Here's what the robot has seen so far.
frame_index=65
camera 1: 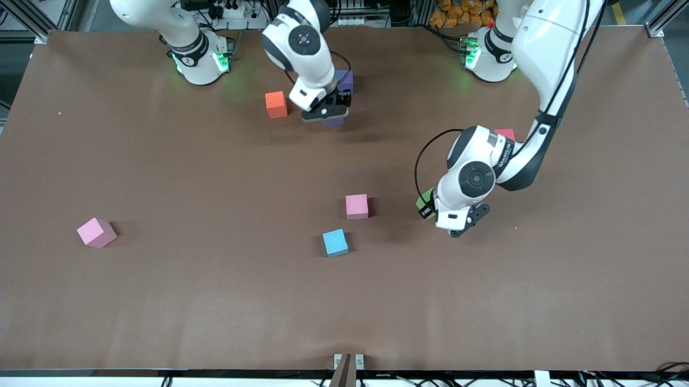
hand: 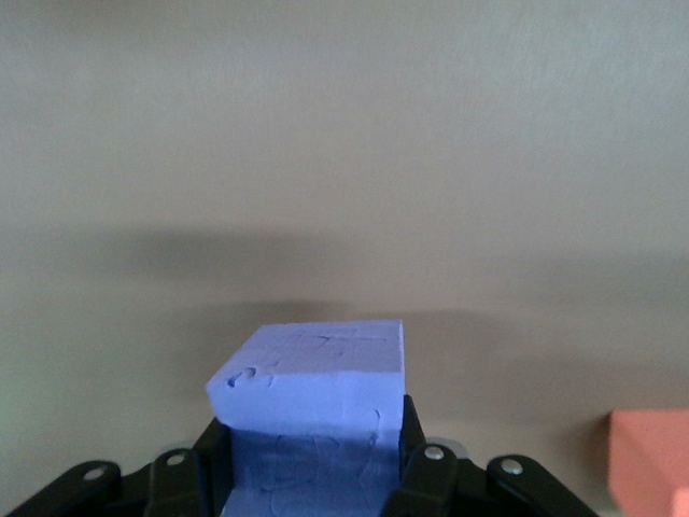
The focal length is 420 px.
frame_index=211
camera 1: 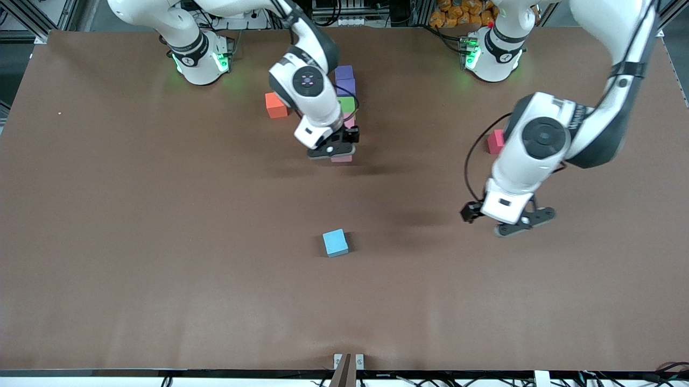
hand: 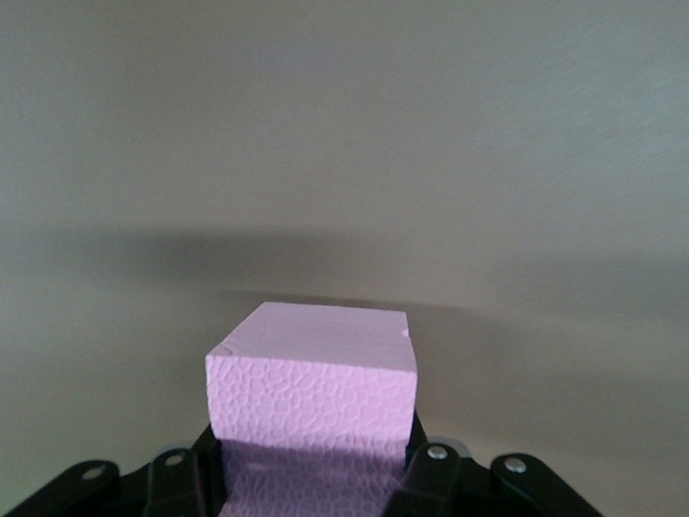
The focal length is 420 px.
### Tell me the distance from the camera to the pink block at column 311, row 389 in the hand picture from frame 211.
4.7 inches.

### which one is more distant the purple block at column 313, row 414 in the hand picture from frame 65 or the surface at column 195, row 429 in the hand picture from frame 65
The surface at column 195, row 429 in the hand picture from frame 65.

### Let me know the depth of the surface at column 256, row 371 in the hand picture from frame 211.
4.6 inches.

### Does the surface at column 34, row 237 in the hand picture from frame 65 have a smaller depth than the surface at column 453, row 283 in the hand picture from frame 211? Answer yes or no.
No.

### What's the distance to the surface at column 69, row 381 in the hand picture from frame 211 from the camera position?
9.9 inches.

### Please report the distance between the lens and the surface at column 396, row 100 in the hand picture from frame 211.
7.9 inches.

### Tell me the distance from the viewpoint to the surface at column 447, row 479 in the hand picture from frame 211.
3.9 inches.

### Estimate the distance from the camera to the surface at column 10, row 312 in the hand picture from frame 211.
9.9 inches.

